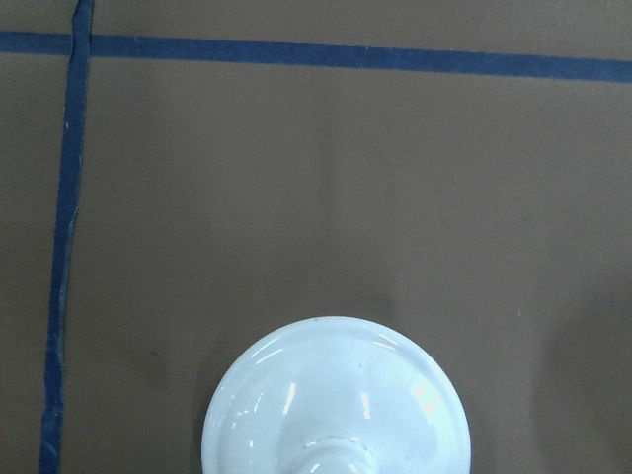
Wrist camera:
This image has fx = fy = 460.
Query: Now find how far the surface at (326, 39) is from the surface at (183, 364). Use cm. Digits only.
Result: 15.5
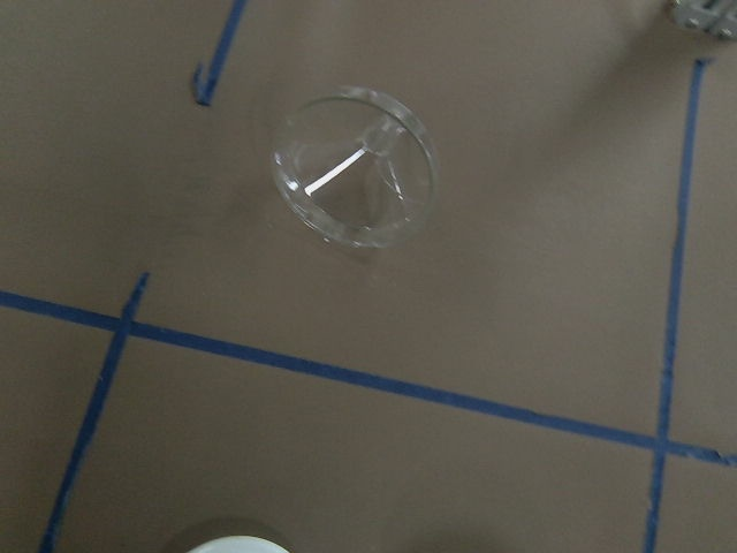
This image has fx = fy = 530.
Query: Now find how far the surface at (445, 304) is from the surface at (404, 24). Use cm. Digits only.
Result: 23.1
